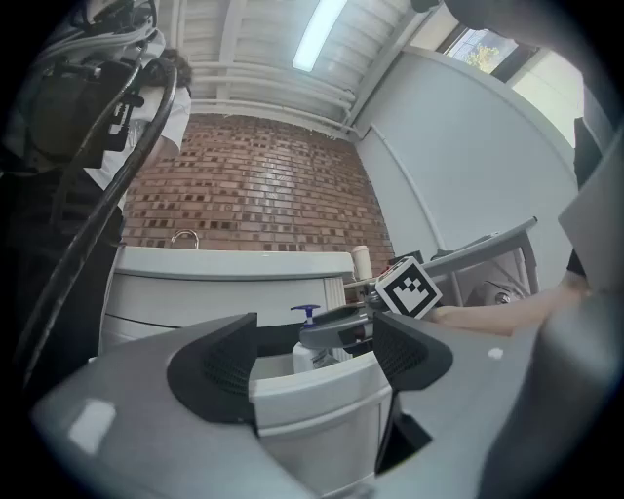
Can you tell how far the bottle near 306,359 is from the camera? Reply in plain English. Approximately 17.4cm.
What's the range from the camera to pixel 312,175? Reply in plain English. Pixel 312,175 sits about 114.0cm away.
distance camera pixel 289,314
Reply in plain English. Estimated at 29.8cm.
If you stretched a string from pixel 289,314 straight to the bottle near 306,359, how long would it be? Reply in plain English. My estimate is 13.2cm.
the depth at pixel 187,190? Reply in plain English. 71.2cm from the camera.
